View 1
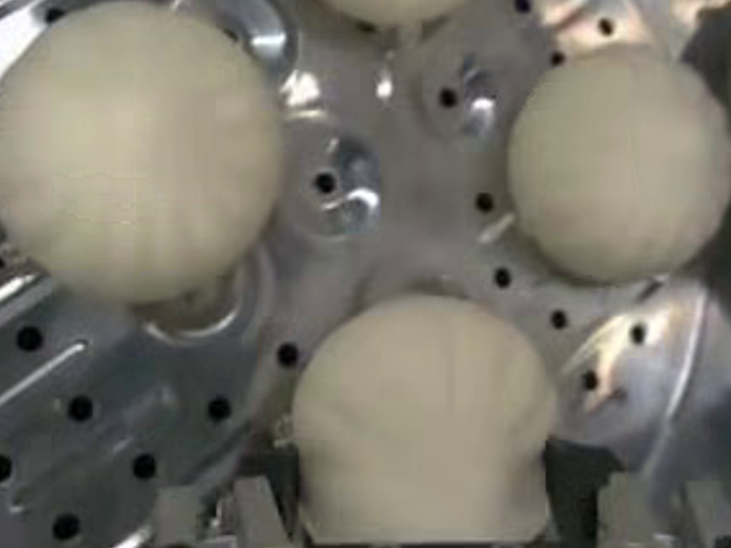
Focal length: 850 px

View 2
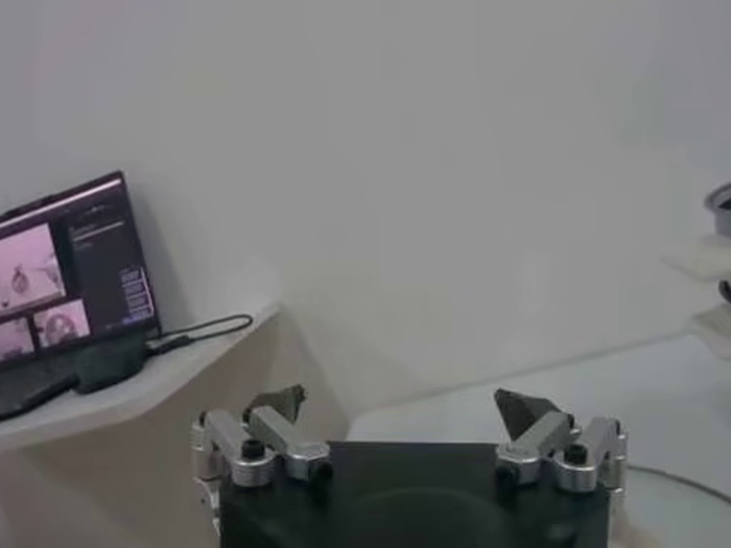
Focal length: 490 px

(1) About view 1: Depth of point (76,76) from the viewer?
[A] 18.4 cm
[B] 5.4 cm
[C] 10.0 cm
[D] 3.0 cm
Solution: [A] 18.4 cm
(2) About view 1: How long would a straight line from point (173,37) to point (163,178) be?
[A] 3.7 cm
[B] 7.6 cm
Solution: [A] 3.7 cm
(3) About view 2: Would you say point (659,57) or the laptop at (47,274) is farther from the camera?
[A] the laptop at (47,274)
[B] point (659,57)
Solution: [A] the laptop at (47,274)
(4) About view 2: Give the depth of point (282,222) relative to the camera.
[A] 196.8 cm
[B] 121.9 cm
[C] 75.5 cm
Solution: [C] 75.5 cm
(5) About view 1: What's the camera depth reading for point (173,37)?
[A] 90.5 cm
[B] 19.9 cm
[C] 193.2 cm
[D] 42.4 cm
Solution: [B] 19.9 cm
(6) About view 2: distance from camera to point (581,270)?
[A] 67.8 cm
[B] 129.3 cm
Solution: [A] 67.8 cm
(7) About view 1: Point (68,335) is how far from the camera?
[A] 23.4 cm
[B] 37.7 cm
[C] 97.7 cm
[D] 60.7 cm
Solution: [A] 23.4 cm
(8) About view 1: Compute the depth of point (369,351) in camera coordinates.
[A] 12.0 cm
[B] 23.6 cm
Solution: [B] 23.6 cm
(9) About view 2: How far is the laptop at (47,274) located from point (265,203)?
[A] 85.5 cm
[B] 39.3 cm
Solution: [B] 39.3 cm
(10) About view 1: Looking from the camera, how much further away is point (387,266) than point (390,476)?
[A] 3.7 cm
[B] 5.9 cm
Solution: [A] 3.7 cm
